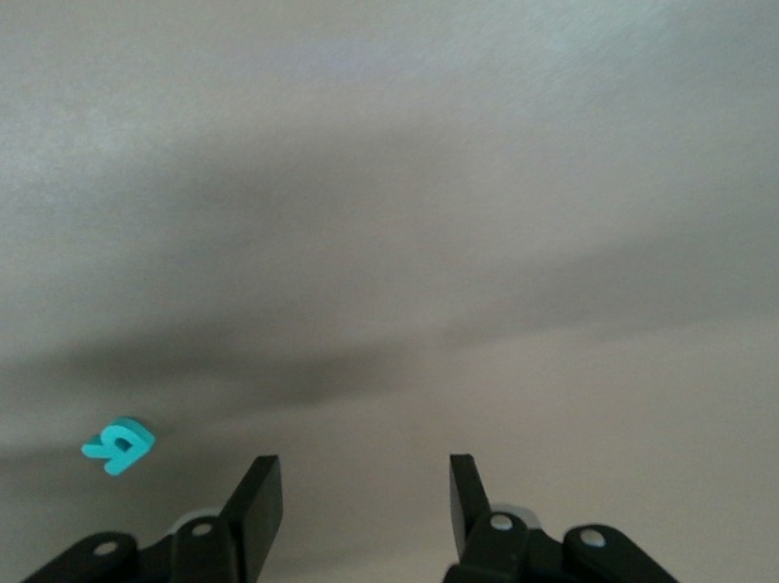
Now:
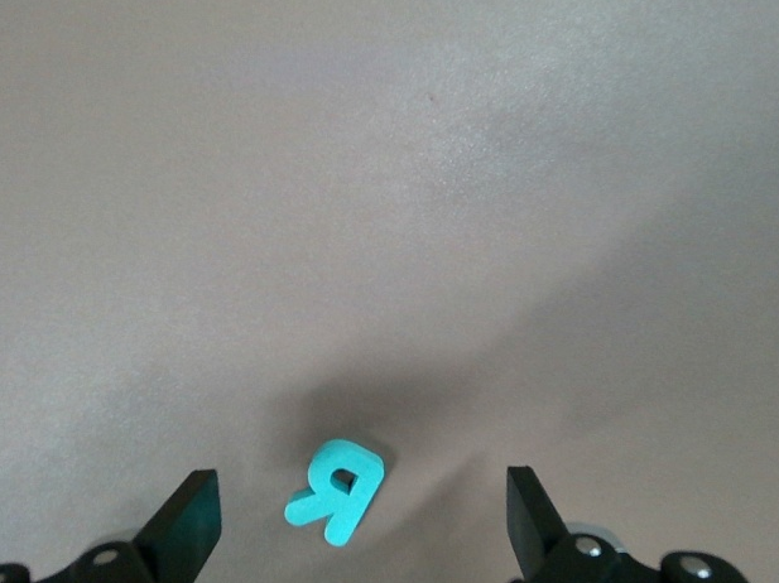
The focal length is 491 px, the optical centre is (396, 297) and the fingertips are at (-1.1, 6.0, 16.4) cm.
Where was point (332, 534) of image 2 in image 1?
[110, 468]
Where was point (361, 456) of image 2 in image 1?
[136, 436]
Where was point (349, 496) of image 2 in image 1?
[124, 453]
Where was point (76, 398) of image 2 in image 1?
out of view
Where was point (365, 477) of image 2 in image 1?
[137, 447]
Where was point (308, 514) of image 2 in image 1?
[96, 453]
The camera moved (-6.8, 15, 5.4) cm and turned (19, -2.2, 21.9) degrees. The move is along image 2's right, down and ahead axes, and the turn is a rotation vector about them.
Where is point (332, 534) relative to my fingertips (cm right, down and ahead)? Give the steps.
Same point in image 1: (110, 468)
Lens distortion: small
Without the rotation = (110, 468) rotated by (-19, 2.2, -21.9) degrees = (206, 797)
Disparity in y = 797 - 534 = 263 px
Pixels from centre = 797 - 297 = 500 px
Depth = (focal length · move down - pixels from centre · move ahead) / disparity = (491 · 15 - 500 · 5.4) / 263 = (7365 - 2700) / 263 = 4665 / 263 = 17.7 cm
Right of the camera = (x - centre x) · depth / focal length = (332 - 396) · 17.7 / 491 = -2.3 cm
Down from the camera = (y - centre y) · depth / focal length = (534 - 297) · 17.7 / 491 = 8.5 cm
Offset = (right, down, depth) - fingertips = (-2.3, 8.5, 17.7) - (-1.1, 6.0, 16.4) = (-1.2, 2.5, 1.3) cm
If I closed now, would that point be between the fingertips? no
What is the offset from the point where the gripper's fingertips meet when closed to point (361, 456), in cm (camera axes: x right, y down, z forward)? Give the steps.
Same point in image 1: (136, 436)
Lens distortion: small
Without the rotation = (136, 436) rotated by (-19, 2.2, -21.9) degrees = (226, 738)
Disparity in y = 738 - 456 = 282 px
Pixels from centre = 738 - 297 = 441 px
Depth = (focal length · move down - pixels from centre · move ahead) / disparity = (491 · 15 - 441 · 5.4) / 282 = (7365 - 2381.4) / 282 = 4983.6 / 282 = 17.7 cm
Right of the camera = (x - centre x) · depth / focal length = (361 - 396) · 17.7 / 491 = -1.3 cm
Down from the camera = (y - centre y) · depth / focal length = (456 - 297) · 17.7 / 491 = 5.7 cm
Offset = (right, down, depth) - fingertips = (-1.3, 5.7, 17.7) - (-1.1, 6.0, 16.4) = (-0.2, -0.3, 1.3) cm
If I closed now, would that point be between the fingertips? maybe
